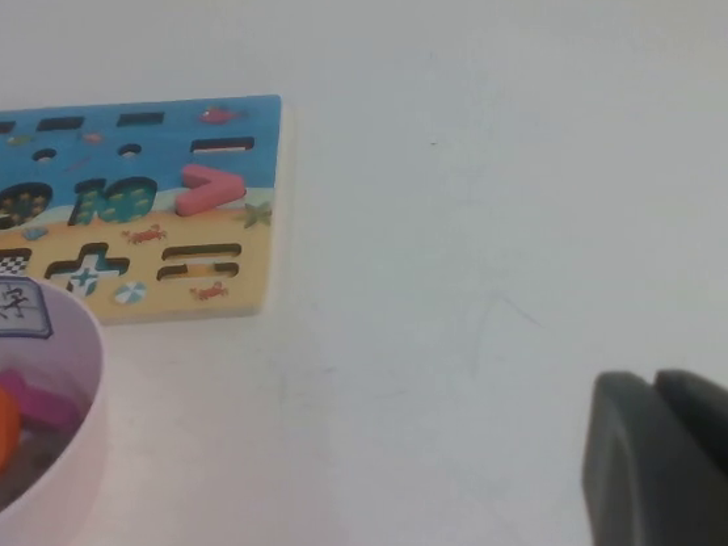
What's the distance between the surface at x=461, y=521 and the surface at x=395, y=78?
Around 30 cm

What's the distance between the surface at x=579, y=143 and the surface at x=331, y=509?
Around 24 cm

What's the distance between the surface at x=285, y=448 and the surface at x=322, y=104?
Around 24 cm

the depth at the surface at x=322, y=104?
Around 46 cm

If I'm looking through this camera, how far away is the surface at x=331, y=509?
Around 25 cm

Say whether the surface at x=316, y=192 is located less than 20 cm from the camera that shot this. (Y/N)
N

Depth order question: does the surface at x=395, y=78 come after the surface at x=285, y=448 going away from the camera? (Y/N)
Y

